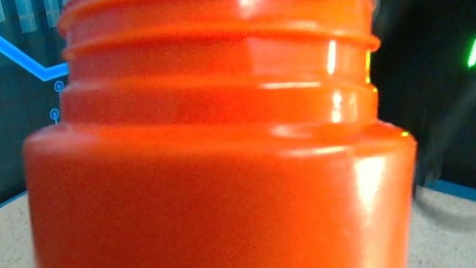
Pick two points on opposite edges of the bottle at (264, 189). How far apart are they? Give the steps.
True span ≈ 5.2 cm
Edge pixels: (28, 189), (411, 189)
Span in the image = 411 - 28 = 383 px
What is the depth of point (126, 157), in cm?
4.5
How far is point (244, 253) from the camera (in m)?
0.045
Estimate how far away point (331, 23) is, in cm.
4.9
